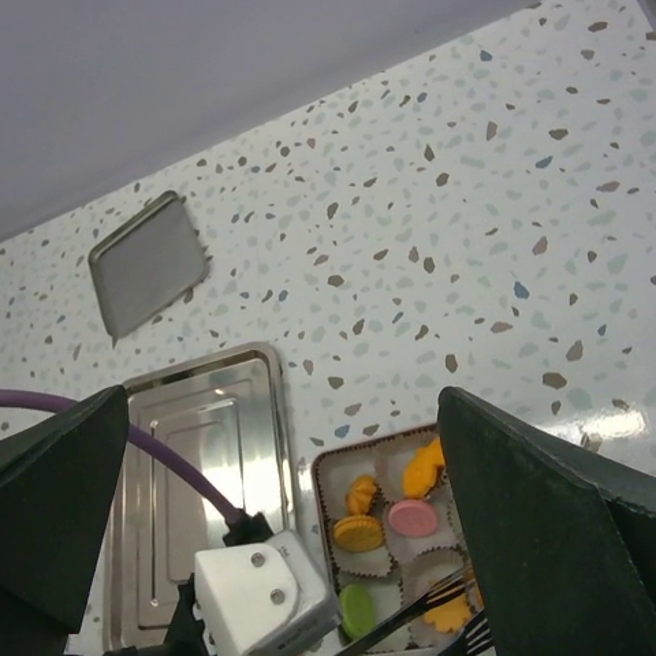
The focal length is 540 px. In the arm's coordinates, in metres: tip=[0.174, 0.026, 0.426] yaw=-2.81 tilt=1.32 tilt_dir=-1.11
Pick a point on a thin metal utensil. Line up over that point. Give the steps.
Thin metal utensil: pixel (447, 588)
Going straight down, the gripper lands at: (487, 521)
Error right in the image: about -0.037 m
Error up in the image: about -0.056 m
Image right, in the arm's axes = (cos(yaw), sin(yaw)) = (cos(-2.81), sin(-2.81)) = (-0.946, -0.326)
Image up, in the arm's axes = (-sin(yaw), cos(yaw)) = (0.326, -0.946)
Move = error right * image right + error up * image up = -0.037 * (-0.946, -0.326) + (-0.056) * (0.326, -0.946) = (0.017, 0.065) m
Target = tip + move = (0.174, 0.026) + (0.017, 0.065) = (0.191, 0.091) m
Length of the move = sqrt(0.017^2 + 0.065^2) = 0.067 m
Lined up to begin with (within 0.02 m)? 0.067 >= 0.02, so no
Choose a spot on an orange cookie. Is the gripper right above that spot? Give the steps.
Orange cookie: pixel (360, 532)
Going straight down, the gripper lands at: (487, 521)
Error right in the image: about -0.109 m
Error up in the image: about -0.009 m
Image right, in the arm's axes = (cos(yaw), sin(yaw)) = (cos(-2.81), sin(-2.81)) = (-0.946, -0.326)
Image up, in the arm's axes = (-sin(yaw), cos(yaw)) = (0.326, -0.946)
Move = error right * image right + error up * image up = -0.109 * (-0.946, -0.326) + (-0.009) * (0.326, -0.946) = (0.100, 0.044) m
Target = tip + move = (0.174, 0.026) + (0.100, 0.044) = (0.274, 0.070) m
Length of the move = sqrt(0.100^2 + 0.044^2) = 0.109 m
Lined up (within 0.02 m)? 0.109 >= 0.02, so no
